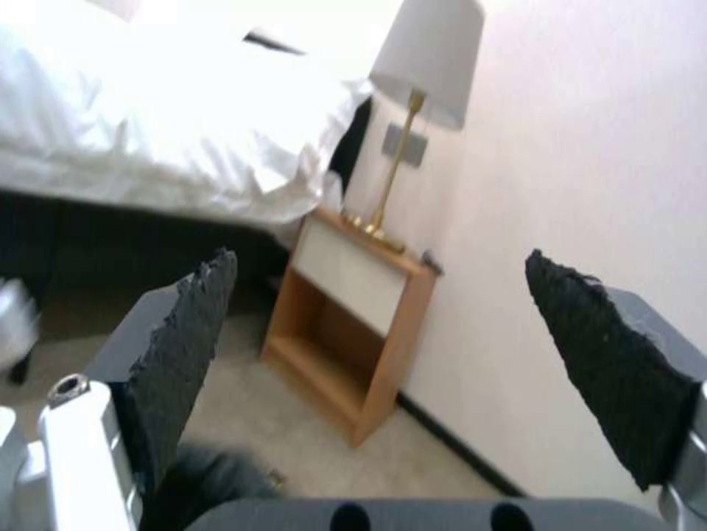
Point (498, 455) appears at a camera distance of 120.5cm.
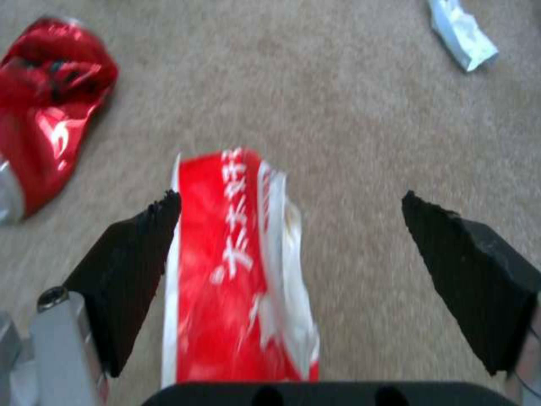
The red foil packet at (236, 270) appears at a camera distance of 16.3cm.
